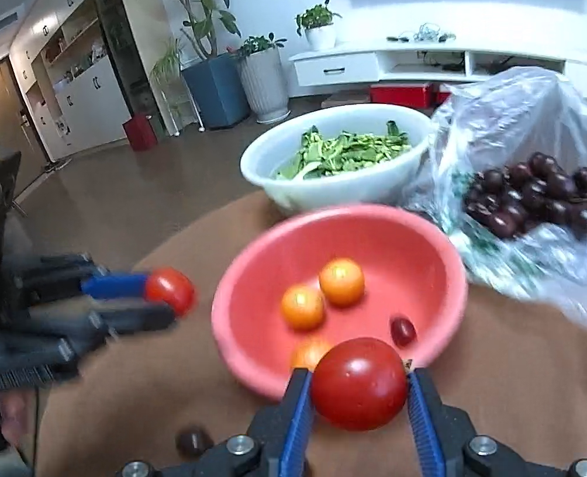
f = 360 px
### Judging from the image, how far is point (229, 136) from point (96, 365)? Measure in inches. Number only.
87

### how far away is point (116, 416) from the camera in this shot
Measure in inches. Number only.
11

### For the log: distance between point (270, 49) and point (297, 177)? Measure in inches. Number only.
79

